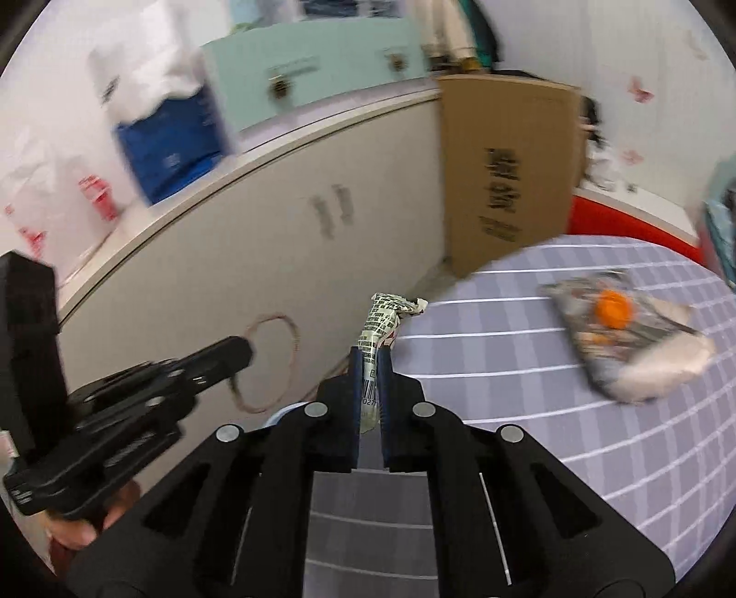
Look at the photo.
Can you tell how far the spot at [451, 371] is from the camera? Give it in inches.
7.2 inches.
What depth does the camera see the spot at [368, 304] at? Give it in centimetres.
93.4 centimetres.
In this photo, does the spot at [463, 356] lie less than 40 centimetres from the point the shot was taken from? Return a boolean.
True
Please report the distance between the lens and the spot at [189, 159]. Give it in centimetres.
50.5 centimetres.
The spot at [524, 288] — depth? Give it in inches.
8.6 inches.
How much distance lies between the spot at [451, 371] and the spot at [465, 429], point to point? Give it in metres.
0.119 metres.
